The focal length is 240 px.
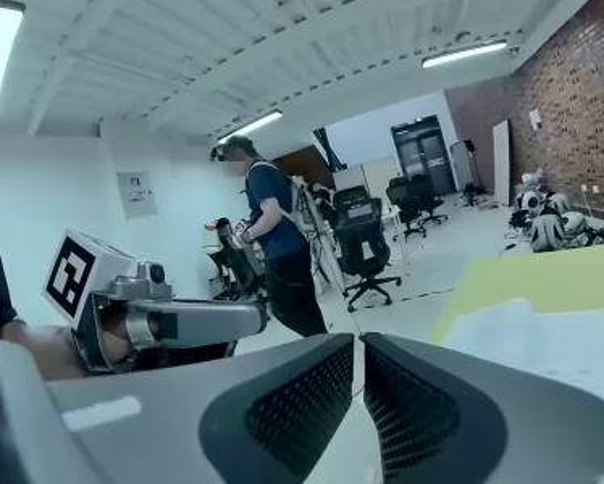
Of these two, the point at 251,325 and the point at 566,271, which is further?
the point at 566,271

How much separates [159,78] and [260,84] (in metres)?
1.383

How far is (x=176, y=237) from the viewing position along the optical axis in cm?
348.8

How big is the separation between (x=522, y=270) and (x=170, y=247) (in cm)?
373.9

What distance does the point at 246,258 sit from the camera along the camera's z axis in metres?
2.843

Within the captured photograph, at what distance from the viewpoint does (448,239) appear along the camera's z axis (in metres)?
3.216

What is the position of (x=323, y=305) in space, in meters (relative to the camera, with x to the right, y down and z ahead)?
(0.228, 0.713, 2.712)

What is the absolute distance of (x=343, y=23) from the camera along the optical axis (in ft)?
6.046

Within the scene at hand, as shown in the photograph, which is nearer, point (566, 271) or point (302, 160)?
point (566, 271)

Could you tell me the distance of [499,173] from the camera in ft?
13.161

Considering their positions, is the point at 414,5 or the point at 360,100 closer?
the point at 414,5

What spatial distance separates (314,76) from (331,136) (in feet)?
7.109

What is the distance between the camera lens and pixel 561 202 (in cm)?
201.3

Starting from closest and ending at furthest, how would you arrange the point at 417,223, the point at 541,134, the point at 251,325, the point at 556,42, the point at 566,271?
the point at 251,325
the point at 566,271
the point at 556,42
the point at 541,134
the point at 417,223

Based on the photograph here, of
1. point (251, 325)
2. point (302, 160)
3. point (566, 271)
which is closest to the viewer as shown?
point (251, 325)

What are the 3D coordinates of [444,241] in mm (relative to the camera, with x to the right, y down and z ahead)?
(2104, 20, 3224)

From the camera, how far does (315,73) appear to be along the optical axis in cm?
309.0

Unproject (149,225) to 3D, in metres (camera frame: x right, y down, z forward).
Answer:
(-2.010, -0.186, 3.111)

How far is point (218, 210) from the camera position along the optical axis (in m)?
4.333

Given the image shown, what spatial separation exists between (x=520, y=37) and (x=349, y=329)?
15.657 feet

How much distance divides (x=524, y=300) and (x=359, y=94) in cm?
425.3

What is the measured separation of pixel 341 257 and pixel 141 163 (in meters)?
2.948

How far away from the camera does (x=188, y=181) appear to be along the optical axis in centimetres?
384.6
